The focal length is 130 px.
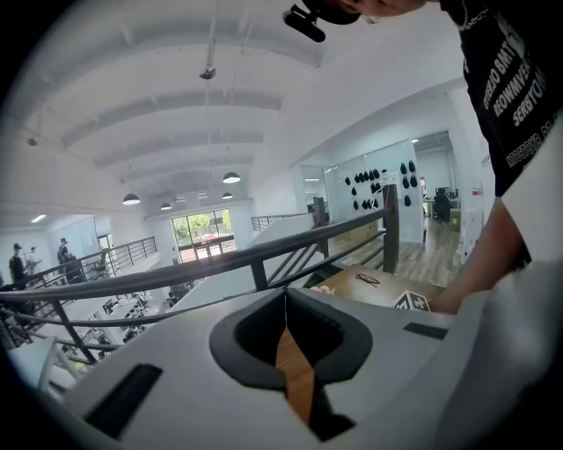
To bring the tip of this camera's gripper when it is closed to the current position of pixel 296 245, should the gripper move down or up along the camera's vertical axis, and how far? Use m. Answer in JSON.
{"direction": "down", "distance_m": 0.065}

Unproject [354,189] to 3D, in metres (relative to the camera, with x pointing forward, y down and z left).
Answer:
(3.529, -0.990, -2.100)

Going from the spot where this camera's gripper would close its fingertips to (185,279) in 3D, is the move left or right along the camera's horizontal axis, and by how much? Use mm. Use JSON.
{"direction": "left", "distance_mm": 420}

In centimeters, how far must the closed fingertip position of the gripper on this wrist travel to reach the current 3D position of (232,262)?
50.9

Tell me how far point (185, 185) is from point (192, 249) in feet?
9.461

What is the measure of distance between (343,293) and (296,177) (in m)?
3.270

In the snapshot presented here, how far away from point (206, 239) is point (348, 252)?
622.6cm

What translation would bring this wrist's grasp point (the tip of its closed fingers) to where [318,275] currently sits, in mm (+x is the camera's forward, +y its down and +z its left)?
(2215, 918, -663)

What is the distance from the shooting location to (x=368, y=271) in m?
0.676

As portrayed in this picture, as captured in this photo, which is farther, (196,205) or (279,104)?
(196,205)

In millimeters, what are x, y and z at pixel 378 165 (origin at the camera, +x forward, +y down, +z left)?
(2727, -1439, -2409)

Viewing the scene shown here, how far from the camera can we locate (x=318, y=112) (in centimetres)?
183.7

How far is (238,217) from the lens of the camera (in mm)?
6069

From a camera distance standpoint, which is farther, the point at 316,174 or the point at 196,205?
the point at 196,205

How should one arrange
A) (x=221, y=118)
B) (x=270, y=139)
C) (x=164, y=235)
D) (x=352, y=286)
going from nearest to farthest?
1. (x=352, y=286)
2. (x=221, y=118)
3. (x=270, y=139)
4. (x=164, y=235)

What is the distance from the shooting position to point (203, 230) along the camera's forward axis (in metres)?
5.593

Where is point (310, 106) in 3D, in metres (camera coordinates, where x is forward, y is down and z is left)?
(1.919, -2.114, -0.527)

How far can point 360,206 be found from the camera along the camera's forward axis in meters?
3.491

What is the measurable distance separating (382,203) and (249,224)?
17.666 feet

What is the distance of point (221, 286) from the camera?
177.6 centimetres

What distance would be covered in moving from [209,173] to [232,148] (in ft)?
5.849

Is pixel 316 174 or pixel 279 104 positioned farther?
pixel 316 174

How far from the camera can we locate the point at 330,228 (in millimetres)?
793

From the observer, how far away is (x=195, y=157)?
3904 mm

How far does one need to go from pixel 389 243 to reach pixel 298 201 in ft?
8.180

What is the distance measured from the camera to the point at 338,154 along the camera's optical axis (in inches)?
120.64

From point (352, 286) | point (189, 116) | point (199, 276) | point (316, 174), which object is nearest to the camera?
point (199, 276)
